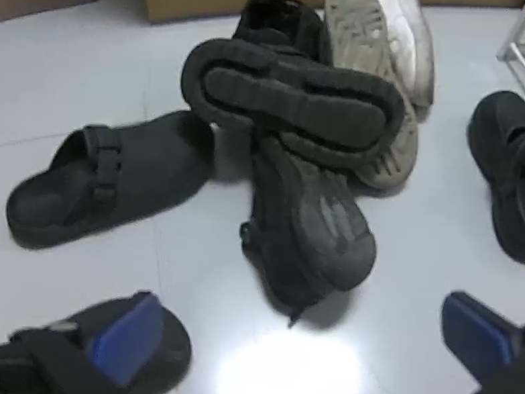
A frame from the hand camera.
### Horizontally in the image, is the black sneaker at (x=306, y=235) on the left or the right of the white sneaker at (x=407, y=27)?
left

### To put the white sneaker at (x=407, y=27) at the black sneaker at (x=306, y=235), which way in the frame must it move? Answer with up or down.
down

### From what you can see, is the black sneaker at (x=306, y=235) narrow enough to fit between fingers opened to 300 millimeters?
yes

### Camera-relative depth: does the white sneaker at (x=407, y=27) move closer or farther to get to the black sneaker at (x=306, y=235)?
closer

